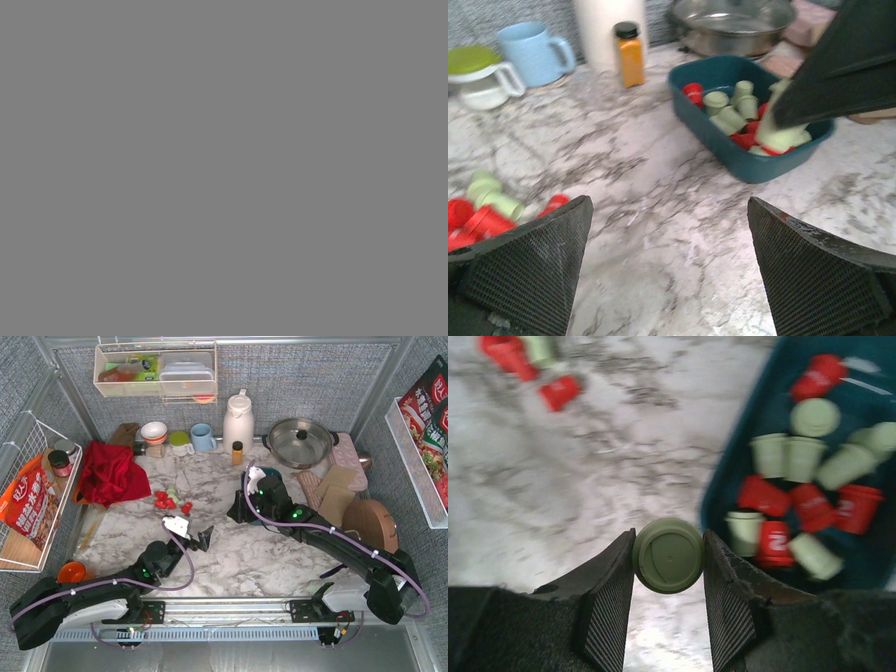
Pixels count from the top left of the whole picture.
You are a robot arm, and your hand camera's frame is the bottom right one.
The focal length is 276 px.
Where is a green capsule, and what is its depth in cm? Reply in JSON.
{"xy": [669, 555], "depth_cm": 12.8}
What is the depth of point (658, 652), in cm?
30.0
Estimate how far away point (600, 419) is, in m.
0.336
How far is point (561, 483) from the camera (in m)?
0.336
